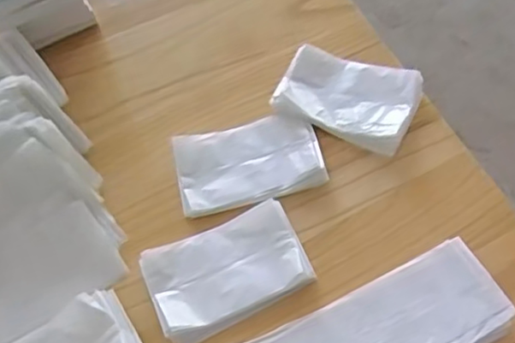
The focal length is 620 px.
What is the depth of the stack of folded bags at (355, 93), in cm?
59.2
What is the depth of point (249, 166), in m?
0.57
